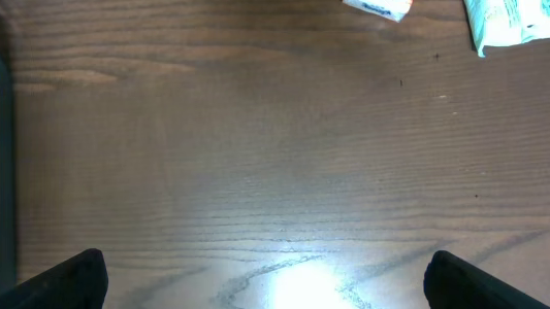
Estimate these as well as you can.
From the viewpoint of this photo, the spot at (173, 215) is 313 millimeters away.
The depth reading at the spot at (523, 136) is 300 millimeters.
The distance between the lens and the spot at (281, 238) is 311 millimeters.
